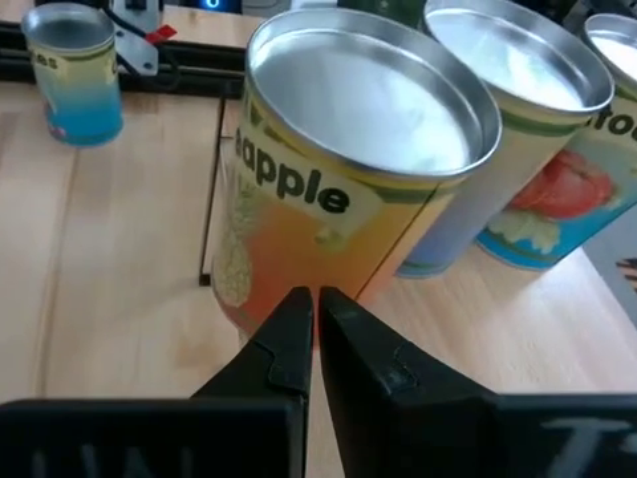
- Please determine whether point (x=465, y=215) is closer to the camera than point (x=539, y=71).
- No
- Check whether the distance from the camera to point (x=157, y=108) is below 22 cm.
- No
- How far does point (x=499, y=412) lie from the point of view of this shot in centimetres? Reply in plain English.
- Approximately 3.7 cm.
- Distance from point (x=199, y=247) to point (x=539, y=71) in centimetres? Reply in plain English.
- 27.4 cm or so.
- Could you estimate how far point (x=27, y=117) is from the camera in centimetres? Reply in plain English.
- Point (x=27, y=117) sits about 38.1 cm away.
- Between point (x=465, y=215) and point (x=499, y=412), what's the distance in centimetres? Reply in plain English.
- Best guess: 14.8 cm.
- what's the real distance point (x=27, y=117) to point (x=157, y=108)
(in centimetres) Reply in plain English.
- About 12.0 cm, straight-line.
